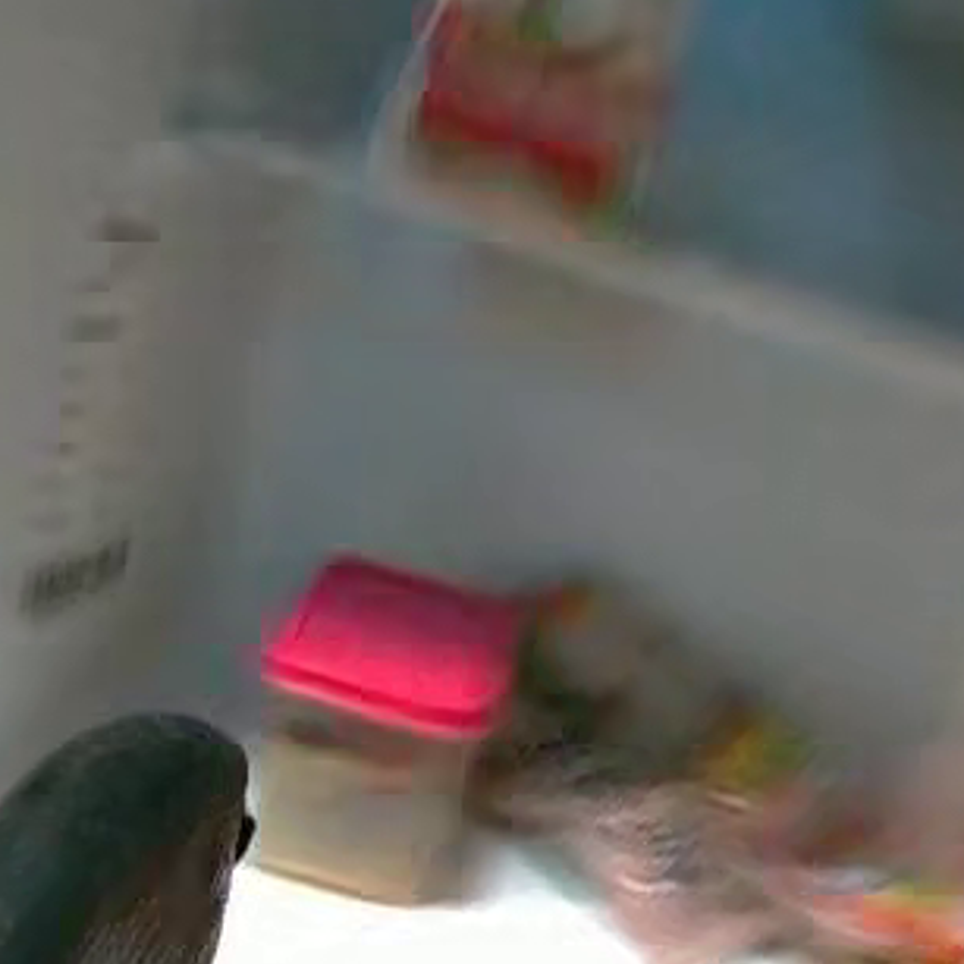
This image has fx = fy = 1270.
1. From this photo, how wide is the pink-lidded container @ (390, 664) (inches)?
2.2
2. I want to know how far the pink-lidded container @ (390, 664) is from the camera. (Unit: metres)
0.349
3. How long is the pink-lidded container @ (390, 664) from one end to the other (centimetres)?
9.9
